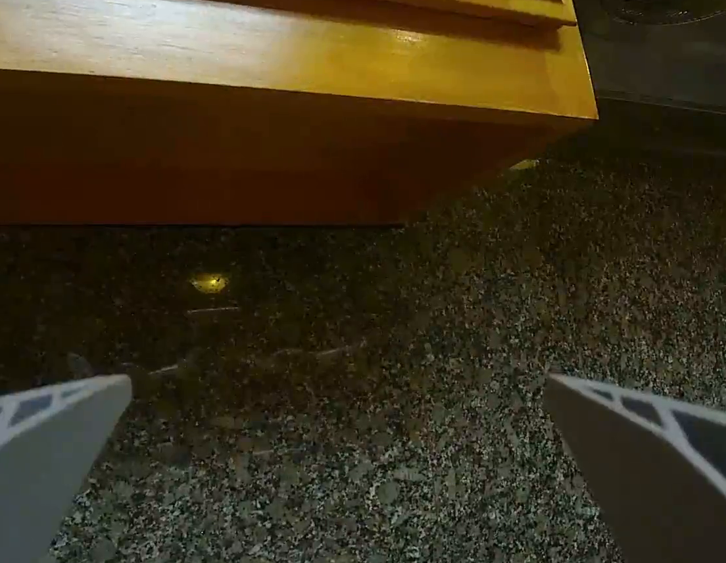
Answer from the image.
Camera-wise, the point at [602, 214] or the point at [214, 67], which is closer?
The point at [214, 67].
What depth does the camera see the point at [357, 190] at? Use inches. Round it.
24 inches.
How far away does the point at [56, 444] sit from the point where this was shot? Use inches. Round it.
4 inches.
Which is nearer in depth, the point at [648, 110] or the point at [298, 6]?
The point at [298, 6].
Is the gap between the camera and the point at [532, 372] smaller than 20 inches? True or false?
False.
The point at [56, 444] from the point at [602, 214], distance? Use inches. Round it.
30 inches.
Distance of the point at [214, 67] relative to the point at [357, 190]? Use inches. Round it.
12 inches.
